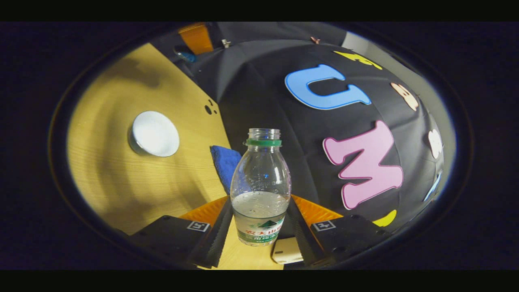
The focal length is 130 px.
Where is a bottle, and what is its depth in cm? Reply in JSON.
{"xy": [260, 183], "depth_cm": 11.4}
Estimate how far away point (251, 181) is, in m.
0.12
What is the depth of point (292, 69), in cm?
55.4
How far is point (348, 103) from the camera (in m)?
0.47
